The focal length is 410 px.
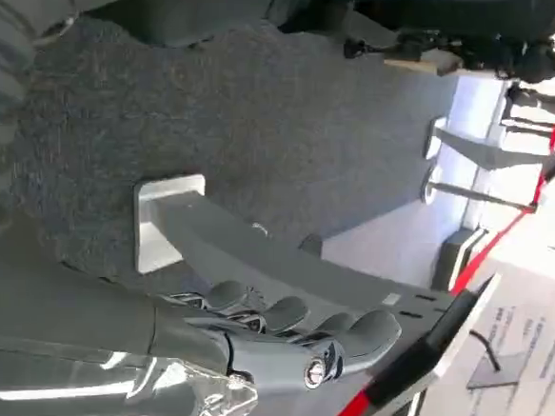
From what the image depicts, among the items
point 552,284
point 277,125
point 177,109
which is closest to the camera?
point 177,109

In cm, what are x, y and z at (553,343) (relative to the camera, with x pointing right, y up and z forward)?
(308.7, -151.2, 449.6)

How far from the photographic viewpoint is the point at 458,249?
502.5 cm

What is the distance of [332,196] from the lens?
2505mm

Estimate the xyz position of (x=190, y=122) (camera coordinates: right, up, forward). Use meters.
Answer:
(-0.302, 0.298, 1.447)

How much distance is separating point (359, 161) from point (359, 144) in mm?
124

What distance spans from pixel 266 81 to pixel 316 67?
0.384 meters

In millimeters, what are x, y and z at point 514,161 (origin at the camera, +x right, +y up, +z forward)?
(1816, 358, 3129)

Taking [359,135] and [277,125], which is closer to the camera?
[277,125]

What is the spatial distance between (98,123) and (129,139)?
116 mm

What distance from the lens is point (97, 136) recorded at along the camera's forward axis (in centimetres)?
118.4

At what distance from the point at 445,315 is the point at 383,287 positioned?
0.173 metres

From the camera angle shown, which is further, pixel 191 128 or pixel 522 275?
pixel 522 275

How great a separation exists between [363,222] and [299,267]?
1945 millimetres

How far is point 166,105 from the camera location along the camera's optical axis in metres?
1.342

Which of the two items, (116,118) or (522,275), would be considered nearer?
(116,118)

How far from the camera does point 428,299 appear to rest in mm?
997

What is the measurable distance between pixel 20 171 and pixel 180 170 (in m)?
0.530

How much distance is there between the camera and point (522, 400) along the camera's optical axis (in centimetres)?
467.9

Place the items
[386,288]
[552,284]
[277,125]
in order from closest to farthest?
[386,288], [277,125], [552,284]

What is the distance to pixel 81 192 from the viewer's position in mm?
1188

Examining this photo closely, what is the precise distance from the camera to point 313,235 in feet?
8.043

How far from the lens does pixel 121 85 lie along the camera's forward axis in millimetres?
1196
